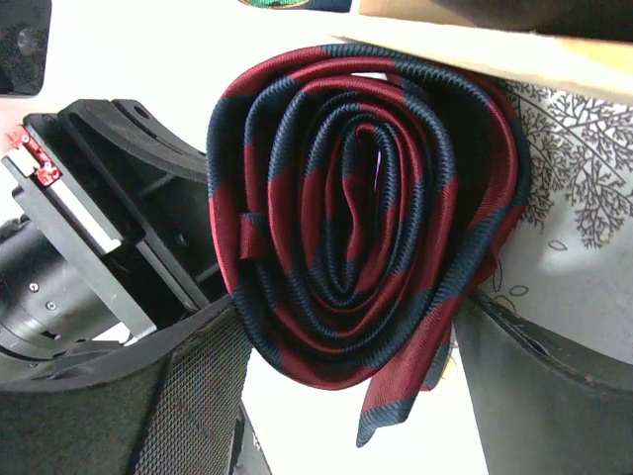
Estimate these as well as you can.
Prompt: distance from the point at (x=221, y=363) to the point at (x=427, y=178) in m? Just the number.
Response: 0.072

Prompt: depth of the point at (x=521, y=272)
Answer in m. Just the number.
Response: 0.126

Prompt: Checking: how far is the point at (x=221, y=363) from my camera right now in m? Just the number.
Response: 0.113

